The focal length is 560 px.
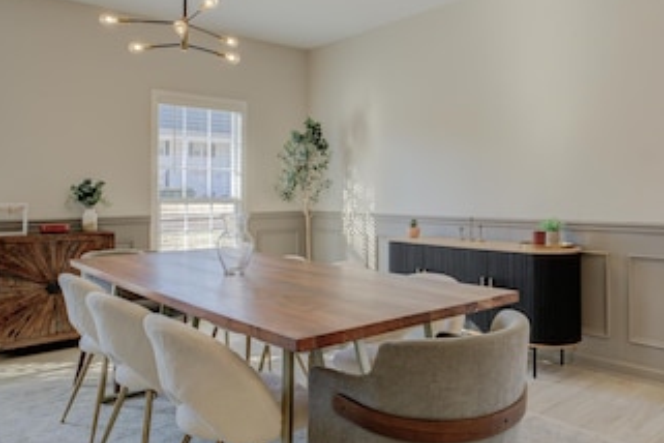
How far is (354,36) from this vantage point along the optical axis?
18.3 feet

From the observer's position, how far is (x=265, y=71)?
598 cm

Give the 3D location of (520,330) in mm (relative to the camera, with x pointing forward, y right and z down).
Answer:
(1537, 540, 306)

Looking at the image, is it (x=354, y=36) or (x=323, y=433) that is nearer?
(x=323, y=433)

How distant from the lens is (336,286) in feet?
7.68

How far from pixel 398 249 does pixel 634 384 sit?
1.96m

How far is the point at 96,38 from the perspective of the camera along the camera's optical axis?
16.5 feet

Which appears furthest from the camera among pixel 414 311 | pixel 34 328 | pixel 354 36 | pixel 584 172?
pixel 354 36

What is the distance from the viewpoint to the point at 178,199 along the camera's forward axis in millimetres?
5591

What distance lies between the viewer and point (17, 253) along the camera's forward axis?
4.49 metres

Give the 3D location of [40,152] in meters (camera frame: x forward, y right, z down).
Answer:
(4.86, -2.30, -0.58)

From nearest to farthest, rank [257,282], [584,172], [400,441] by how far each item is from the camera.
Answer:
[400,441] → [257,282] → [584,172]

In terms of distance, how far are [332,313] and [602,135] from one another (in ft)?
8.46

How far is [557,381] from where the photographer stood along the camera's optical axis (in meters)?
3.44

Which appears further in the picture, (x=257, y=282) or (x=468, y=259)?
(x=468, y=259)

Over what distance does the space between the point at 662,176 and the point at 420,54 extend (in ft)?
7.91

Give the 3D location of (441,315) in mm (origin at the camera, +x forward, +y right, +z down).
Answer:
(1827, 373, 307)

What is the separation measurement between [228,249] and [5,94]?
308 centimetres

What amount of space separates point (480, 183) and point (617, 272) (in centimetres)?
129

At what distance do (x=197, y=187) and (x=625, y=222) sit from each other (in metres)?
3.97

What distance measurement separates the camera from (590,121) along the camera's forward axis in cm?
352

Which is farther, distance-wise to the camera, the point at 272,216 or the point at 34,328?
the point at 272,216

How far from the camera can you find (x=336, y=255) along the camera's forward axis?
600cm
